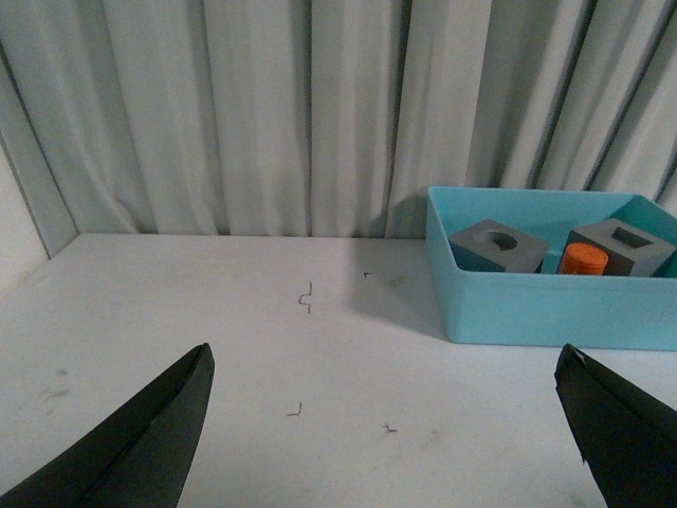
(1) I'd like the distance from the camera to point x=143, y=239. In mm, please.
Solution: 685 millimeters or so.
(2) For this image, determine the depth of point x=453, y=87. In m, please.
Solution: Looks like 0.542 meters.
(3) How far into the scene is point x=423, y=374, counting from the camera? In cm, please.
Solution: Approximately 44.5 centimeters.
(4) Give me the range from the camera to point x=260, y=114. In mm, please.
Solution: 570 millimeters, roughly.
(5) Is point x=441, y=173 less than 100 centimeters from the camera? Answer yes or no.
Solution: yes
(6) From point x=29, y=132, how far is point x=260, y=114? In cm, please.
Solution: It's about 32.4 centimeters.
